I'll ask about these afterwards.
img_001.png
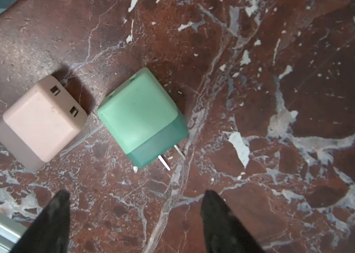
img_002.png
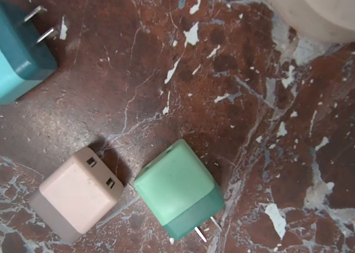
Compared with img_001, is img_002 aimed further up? Yes.
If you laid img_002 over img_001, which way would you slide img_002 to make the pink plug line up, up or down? Up.
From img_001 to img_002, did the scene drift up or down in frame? Down.
